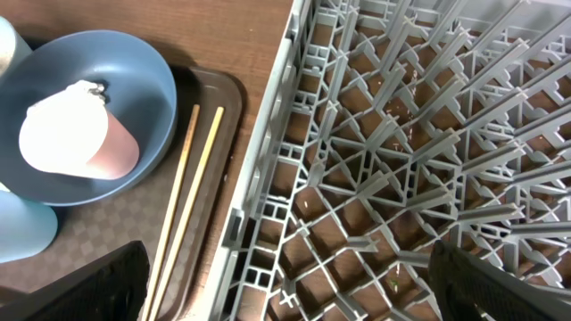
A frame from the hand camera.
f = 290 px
<question>Should the end effector go left or right so it's aligned with the dark brown serving tray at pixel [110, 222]?</question>
<answer>left</answer>
<question>Does reaching the pale pink cup mean moving the hand left or right?</question>
<answer>left</answer>
<question>From the tips of the fingers, how far forward along the approach axis is the dark brown serving tray (millimetres)?</question>
<answer>185</answer>
<question>how much further does the gripper need to advance to be level with the pale pink cup
(Unit: millimetres)</question>
<answer>158</answer>
